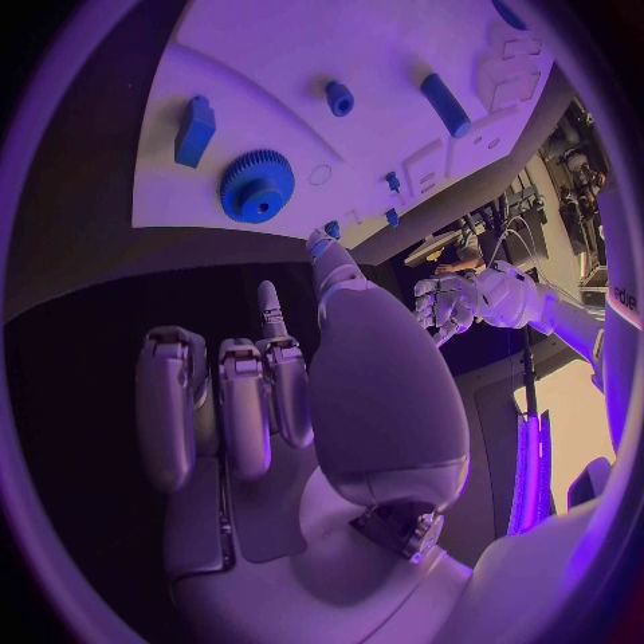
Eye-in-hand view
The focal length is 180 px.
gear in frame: True.
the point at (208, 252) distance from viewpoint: 18.8 centimetres.
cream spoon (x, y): Not in view.
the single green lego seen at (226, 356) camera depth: Single green lego not found.
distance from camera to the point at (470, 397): 181.4 centimetres.
